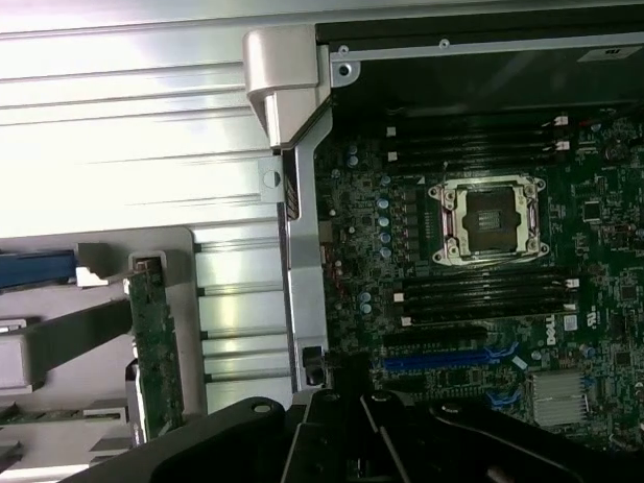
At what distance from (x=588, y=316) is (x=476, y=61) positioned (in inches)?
10.29

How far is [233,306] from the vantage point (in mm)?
371

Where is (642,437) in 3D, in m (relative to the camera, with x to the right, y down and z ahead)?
(0.286, 0.175, 0.359)

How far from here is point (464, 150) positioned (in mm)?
350

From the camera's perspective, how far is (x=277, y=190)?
217 mm

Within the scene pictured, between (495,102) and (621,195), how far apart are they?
0.144 m

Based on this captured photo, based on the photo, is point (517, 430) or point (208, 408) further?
point (208, 408)

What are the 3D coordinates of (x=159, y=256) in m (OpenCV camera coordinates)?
(-0.130, 0.012, 0.328)

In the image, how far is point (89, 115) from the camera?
36.7 cm

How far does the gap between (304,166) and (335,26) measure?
69 mm

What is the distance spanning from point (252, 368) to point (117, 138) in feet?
0.789

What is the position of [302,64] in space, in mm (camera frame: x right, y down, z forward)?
(-10, -86, 201)

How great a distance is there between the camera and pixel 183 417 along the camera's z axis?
14.17 inches

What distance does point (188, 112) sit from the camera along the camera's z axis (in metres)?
0.367

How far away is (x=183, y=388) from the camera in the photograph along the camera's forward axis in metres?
0.368

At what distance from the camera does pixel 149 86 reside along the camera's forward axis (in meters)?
0.366

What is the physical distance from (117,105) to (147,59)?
49 mm

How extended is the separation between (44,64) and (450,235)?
389 mm

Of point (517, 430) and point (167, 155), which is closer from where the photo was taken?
point (517, 430)

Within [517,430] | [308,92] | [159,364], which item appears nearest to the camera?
[517,430]

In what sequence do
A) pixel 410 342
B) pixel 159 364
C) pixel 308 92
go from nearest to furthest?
pixel 308 92, pixel 159 364, pixel 410 342

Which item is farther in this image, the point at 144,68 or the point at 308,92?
the point at 144,68

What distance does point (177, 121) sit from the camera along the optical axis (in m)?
0.367
